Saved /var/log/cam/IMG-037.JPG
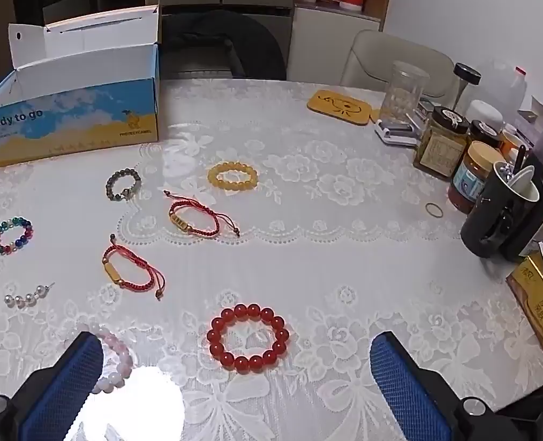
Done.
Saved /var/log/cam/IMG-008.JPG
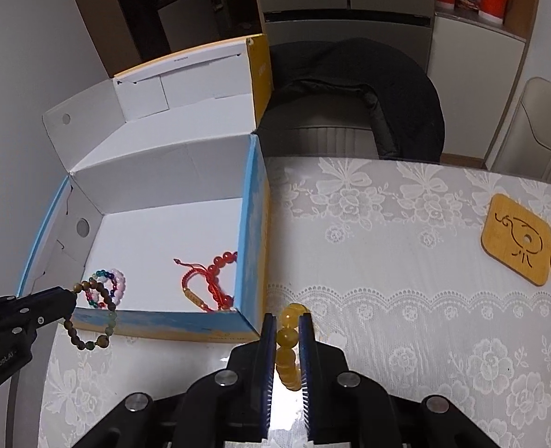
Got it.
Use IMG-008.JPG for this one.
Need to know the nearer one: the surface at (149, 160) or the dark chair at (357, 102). the surface at (149, 160)
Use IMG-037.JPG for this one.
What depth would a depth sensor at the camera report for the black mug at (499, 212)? 37.7 centimetres
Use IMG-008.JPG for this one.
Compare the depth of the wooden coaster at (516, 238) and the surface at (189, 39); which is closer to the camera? the wooden coaster at (516, 238)
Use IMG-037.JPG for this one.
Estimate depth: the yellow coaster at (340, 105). 71.2 centimetres
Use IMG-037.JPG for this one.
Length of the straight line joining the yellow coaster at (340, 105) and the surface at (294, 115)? 13.3 centimetres
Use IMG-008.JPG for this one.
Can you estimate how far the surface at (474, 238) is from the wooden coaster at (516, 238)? 8.2 centimetres
